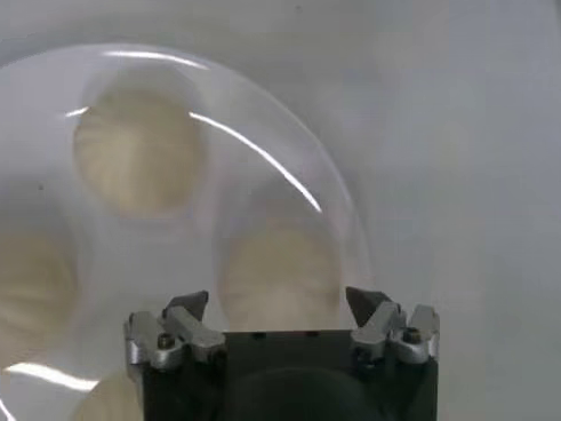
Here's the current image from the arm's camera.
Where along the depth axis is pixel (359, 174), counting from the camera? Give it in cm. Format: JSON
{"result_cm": 29.4}
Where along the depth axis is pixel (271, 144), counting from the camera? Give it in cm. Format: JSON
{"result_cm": 27.1}
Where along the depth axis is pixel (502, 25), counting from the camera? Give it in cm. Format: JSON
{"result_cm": 34.5}
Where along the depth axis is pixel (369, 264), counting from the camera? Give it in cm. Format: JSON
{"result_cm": 28.2}
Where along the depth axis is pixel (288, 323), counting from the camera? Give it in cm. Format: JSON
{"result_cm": 25.6}
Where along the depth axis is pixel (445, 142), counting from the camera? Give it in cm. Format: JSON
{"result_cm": 31.3}
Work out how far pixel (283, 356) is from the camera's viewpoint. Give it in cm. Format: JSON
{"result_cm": 14.5}
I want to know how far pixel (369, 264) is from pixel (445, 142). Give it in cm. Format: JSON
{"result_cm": 12.2}
